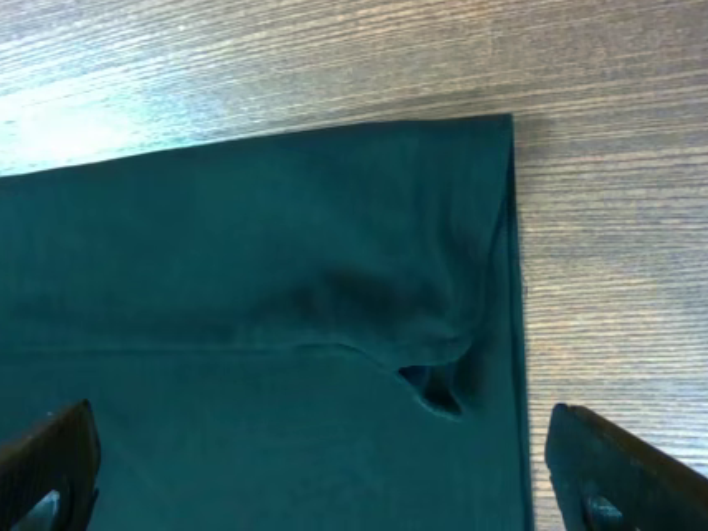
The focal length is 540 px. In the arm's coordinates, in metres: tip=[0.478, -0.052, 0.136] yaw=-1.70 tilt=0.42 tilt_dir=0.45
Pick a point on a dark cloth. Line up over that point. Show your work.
Dark cloth: pixel (252, 290)
Spot straight below the gripper: (413, 288)
Offset right in the image ≈ -0.077 m
Offset up in the image ≈ -0.006 m
Image right, in the arm's axes = (cos(yaw), sin(yaw)) = (cos(-1.70), sin(-1.70)) = (-0.129, -0.992)
Image up, in the arm's axes = (-sin(yaw), cos(yaw)) = (0.992, -0.129)
Move = offset right × image right + offset up × image up = -0.077 × (-0.129, -0.992) + (-0.006) × (0.992, -0.129) = (0.004, 0.077) m
Target = tip + move = (0.478, -0.052) + (0.004, 0.077) = (0.482, 0.025) m
Length of the move = √(0.004² + 0.077²) = 0.077 m
Lined up already (within 0.02 m)? 0.077 ≥ 0.02, so no
